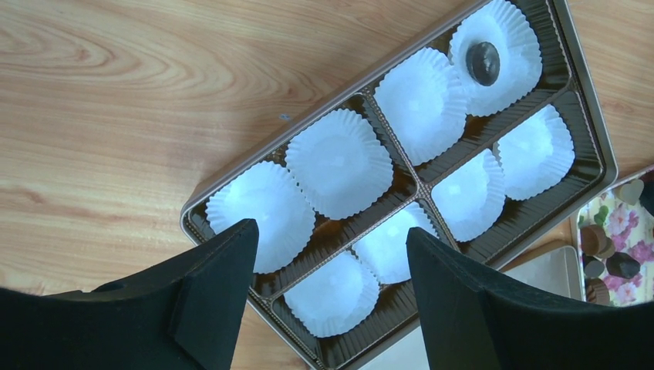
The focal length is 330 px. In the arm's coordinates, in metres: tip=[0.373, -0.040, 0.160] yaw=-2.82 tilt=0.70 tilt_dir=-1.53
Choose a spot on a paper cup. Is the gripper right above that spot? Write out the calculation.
Paper cup: at (339, 165)
Going straight down, the gripper lands at: (297, 177)
Gap right in the image ≈ 0.038 m
Gap up in the image ≈ 0.009 m
Image right, in the arm's axes = (cos(yaw), sin(yaw)) = (cos(-2.82), sin(-2.82)) = (-0.949, -0.316)
Image up, in the arm's axes = (-sin(yaw), cos(yaw)) = (0.316, -0.949)
Move = gap right × image right + gap up × image up = 0.038 × (-0.949, -0.316) + 0.009 × (0.316, -0.949) = (-0.033, -0.021) m
New position = tip + move = (0.373, -0.040) + (-0.033, -0.021) = (0.340, -0.061) m
Length of the move = √((-0.033)² + (-0.021)²) = 0.039 m
Lined up (within 0.02 m)? 0.039 ≥ 0.02, so no
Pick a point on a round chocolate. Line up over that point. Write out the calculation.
Round chocolate: at (482, 55)
Going straight down, the gripper lands at: (297, 177)
Gap right in the image ≈ 0.154 m
Gap up in the image ≈ 0.102 m
Image right, in the arm's axes = (cos(yaw), sin(yaw)) = (cos(-2.82), sin(-2.82)) = (-0.949, -0.316)
Image up, in the arm's axes = (-sin(yaw), cos(yaw)) = (0.316, -0.949)
Move = gap right × image right + gap up × image up = 0.154 × (-0.949, -0.316) + 0.102 × (0.316, -0.949) = (-0.114, -0.145) m
New position = tip + move = (0.373, -0.040) + (-0.114, -0.145) = (0.259, -0.185) m
Length of the move = √((-0.114)² + (-0.145)²) = 0.184 m
Lined up to begin with (within 0.02 m)? 0.184 ≥ 0.02, so no
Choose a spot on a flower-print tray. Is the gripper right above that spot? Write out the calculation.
Flower-print tray: at (625, 220)
Going straight down, the gripper lands at: (297, 177)
Gap right in the image ≈ 0.384 m
Gap up in the image ≈ -0.059 m
Image right, in the arm's axes = (cos(yaw), sin(yaw)) = (cos(-2.82), sin(-2.82)) = (-0.949, -0.316)
Image up, in the arm's axes = (-sin(yaw), cos(yaw)) = (0.316, -0.949)
Move = gap right × image right + gap up × image up = 0.384 × (-0.949, -0.316) + (-0.059) × (0.316, -0.949) = (-0.383, -0.065) m
New position = tip + move = (0.373, -0.040) + (-0.383, -0.065) = (-0.010, -0.105) m
Length of the move = √((-0.383)² + (-0.065)²) = 0.388 m
Lined up (within 0.02 m)? 0.388 ≥ 0.02, so no
